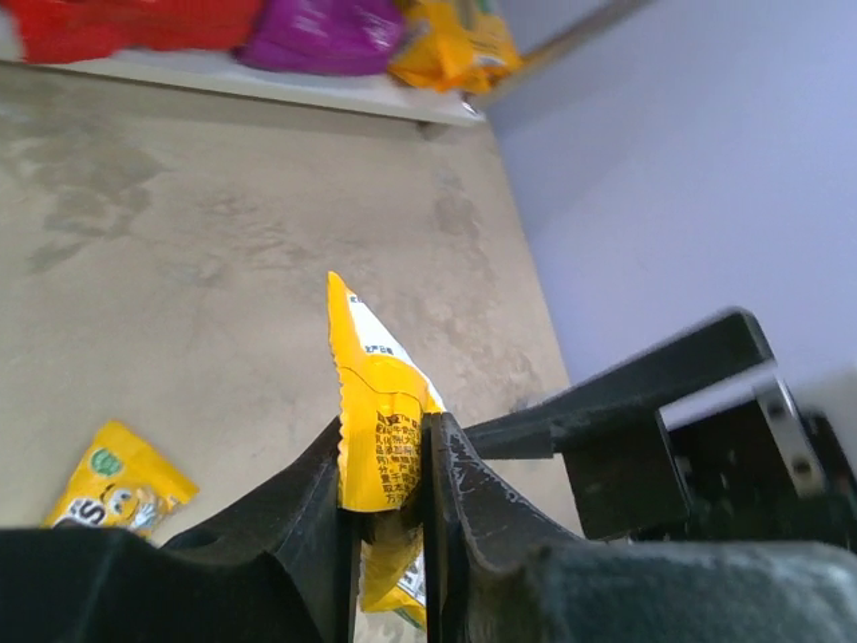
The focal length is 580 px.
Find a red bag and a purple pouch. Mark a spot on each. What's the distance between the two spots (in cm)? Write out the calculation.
Red bag: pixel (70, 30), depth ≈ 26.2 cm
Purple pouch: pixel (318, 36), depth ≈ 37.5 cm
Gap across the image ≈ 10.7 cm
Depth gap = 37.5 − 26.2 = 11.3 cm
Total distance = √(gap across the image² + depth gap²) = √(10.7² + 11.3²) = 15.6 cm
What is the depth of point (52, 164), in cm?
34.0
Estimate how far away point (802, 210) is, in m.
0.598
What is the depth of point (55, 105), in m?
0.350
